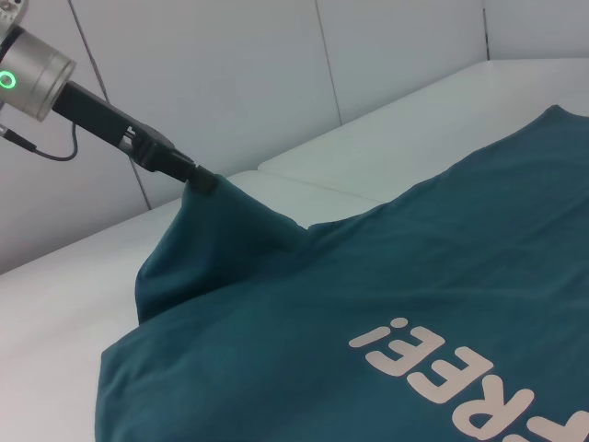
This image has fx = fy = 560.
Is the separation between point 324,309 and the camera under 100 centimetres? yes
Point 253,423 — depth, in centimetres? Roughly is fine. 38 centimetres
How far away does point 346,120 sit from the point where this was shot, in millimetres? 1037 millimetres
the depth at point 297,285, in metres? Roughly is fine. 0.53 metres
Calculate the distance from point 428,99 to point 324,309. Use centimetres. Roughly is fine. 65 centimetres
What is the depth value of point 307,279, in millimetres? 535 millimetres
